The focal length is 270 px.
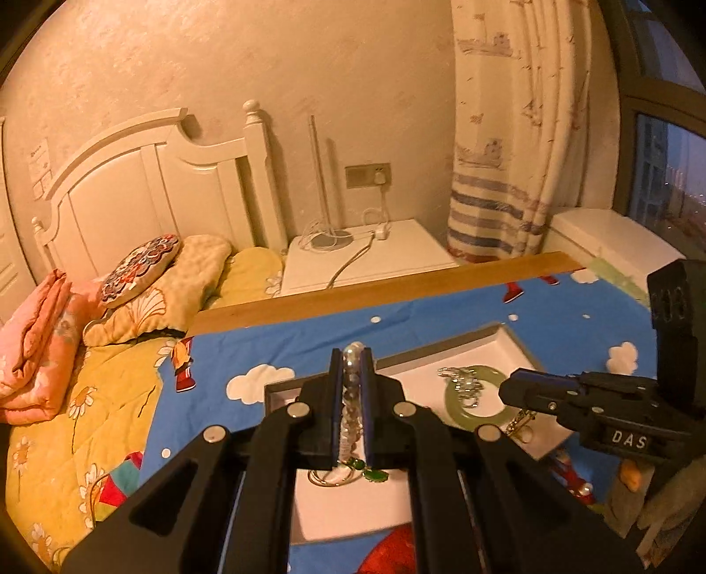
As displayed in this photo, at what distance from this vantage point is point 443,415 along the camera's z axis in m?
0.25

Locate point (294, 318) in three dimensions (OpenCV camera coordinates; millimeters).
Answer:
(-85, 42, 401)

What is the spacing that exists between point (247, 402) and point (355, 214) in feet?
2.94

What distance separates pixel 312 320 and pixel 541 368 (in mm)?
308

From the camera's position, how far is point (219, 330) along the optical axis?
39.7cm

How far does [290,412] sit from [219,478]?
0.107 feet

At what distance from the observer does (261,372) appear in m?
0.32

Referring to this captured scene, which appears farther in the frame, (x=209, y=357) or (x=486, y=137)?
(x=486, y=137)

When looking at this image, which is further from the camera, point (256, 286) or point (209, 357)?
point (256, 286)

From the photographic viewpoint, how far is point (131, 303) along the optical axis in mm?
649

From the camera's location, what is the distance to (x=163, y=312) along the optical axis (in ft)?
2.08

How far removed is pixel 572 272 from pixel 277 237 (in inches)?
37.76

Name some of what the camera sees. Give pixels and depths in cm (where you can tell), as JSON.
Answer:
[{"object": "white headboard", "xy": [145, 185], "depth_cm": 80.1}, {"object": "folded pink blanket", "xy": [30, 339]}, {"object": "curtain", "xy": [507, 132], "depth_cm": 60.1}, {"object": "white nightstand", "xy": [366, 260], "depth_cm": 82.8}]

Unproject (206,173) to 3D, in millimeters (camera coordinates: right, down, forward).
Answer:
(-536, -434, 837)

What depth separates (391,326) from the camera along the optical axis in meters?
0.36

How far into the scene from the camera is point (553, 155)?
1.378ft

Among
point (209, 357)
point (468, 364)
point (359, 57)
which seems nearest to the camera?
point (468, 364)

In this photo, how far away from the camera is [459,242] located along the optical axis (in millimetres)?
825
